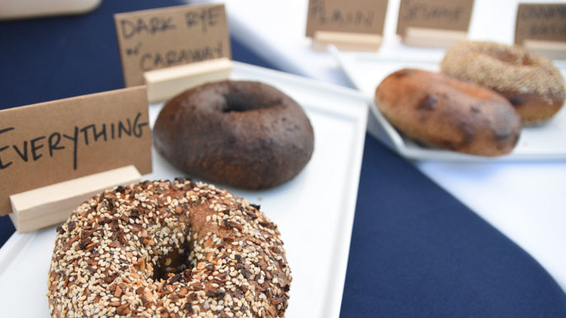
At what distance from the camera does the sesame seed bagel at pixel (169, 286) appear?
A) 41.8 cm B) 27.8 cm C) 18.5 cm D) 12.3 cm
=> B
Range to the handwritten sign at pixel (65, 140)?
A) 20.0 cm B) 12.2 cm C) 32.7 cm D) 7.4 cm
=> C
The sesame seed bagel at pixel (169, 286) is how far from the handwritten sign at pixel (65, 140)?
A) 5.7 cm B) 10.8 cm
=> B
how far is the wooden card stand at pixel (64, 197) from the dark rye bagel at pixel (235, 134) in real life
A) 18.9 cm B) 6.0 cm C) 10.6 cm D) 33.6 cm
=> C
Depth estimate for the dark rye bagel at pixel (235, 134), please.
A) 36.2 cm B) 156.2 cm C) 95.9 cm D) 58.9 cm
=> A
